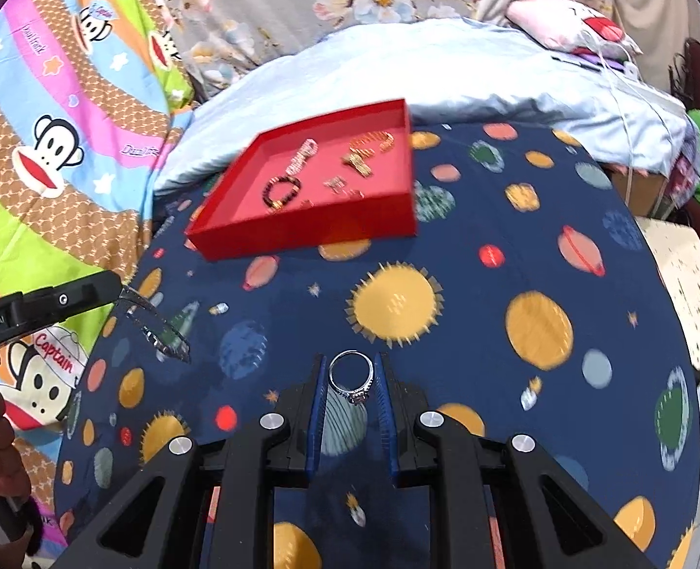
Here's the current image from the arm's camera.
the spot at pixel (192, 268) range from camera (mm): 338
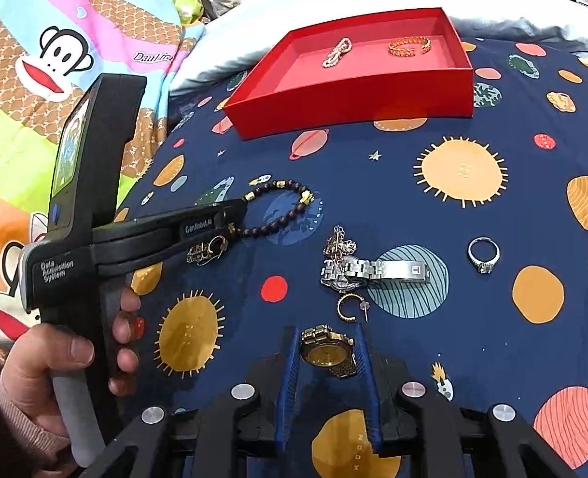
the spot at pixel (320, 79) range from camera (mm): 347
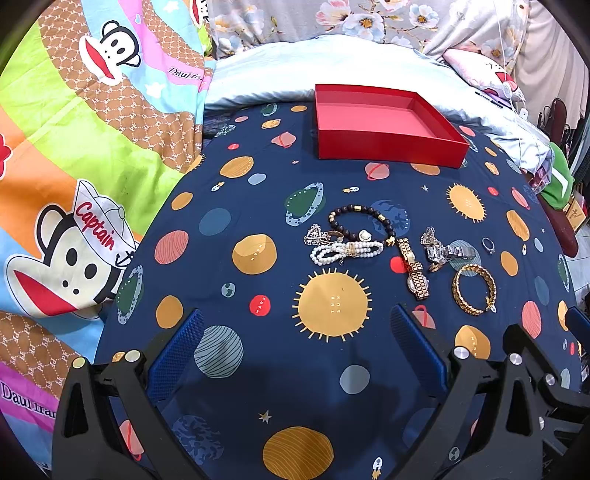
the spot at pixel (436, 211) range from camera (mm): 243
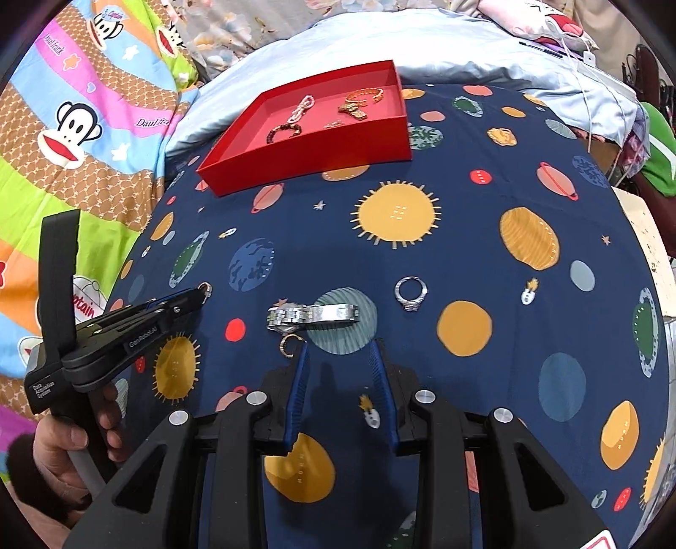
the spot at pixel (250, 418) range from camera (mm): 67
